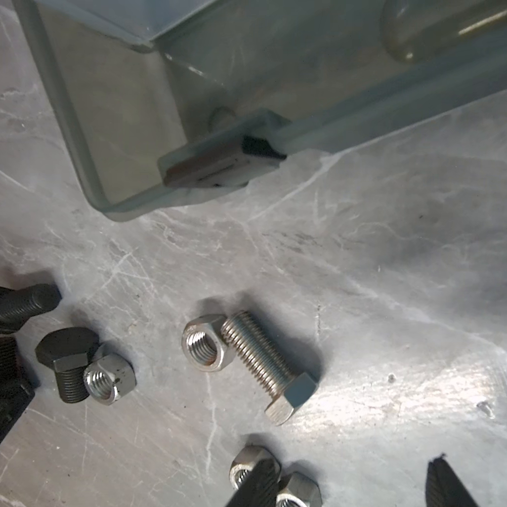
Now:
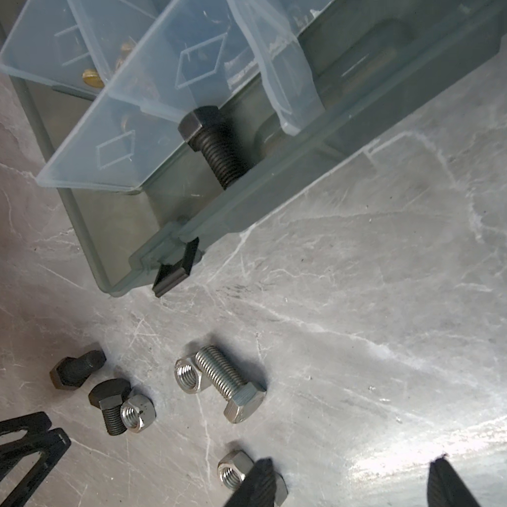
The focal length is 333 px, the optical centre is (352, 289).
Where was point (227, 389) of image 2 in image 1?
[271, 378]
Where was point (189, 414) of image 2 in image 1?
[189, 391]
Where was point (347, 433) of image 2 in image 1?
[429, 452]
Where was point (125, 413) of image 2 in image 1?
[91, 378]
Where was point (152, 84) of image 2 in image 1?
out of view
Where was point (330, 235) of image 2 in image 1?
[478, 188]
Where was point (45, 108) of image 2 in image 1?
out of view
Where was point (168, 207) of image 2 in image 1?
[198, 90]
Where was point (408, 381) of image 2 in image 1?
out of view
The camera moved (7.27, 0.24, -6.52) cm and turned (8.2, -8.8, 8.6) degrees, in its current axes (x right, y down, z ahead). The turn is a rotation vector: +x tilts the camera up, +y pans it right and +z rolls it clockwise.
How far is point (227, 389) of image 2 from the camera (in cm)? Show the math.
In image 1: (271, 378)
Lens distortion: small, but non-square pixels can throw off triangulation
Estimated depth ≈ 20.9 cm
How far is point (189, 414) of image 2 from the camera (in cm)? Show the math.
In image 1: (189, 391)
Lens distortion: small, but non-square pixels can throw off triangulation
Estimated depth ≈ 25.5 cm
